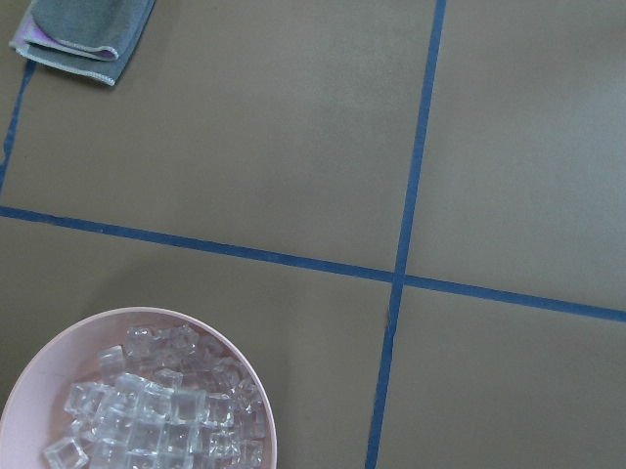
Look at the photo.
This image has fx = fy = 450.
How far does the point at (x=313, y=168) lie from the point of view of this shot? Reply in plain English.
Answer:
0.446 m, roughly.
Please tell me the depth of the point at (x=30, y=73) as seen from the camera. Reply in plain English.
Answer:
Depth: 0.464 m.
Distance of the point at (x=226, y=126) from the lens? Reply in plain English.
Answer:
Maybe 0.453 m.
